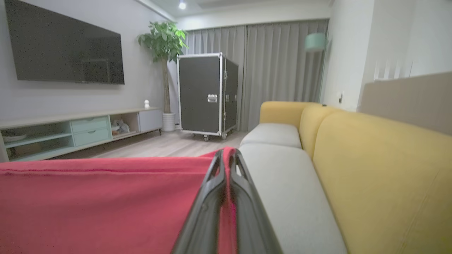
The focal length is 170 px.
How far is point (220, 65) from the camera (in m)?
2.421
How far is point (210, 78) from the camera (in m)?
2.512
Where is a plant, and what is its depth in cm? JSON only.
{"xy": [162, 40], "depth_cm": 288.7}
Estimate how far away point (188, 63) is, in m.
2.561
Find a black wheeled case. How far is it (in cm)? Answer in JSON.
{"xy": [207, 71], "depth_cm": 249.8}
